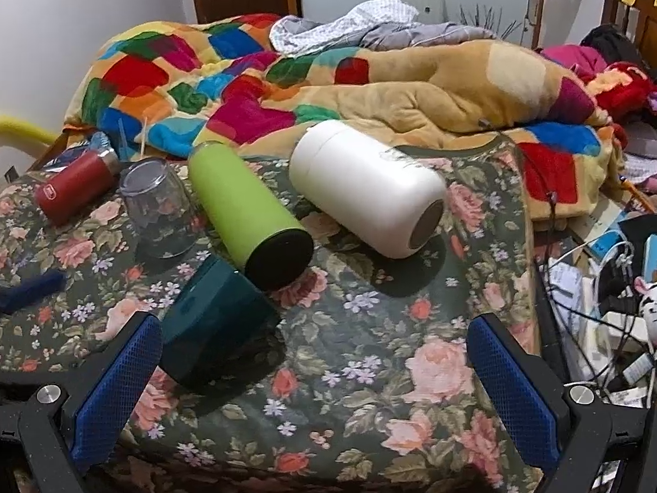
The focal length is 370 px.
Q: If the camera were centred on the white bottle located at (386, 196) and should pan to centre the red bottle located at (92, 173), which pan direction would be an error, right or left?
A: right
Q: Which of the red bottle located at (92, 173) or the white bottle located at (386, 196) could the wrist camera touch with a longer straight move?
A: the red bottle
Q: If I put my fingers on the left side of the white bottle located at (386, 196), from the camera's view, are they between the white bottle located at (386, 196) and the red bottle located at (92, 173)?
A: yes
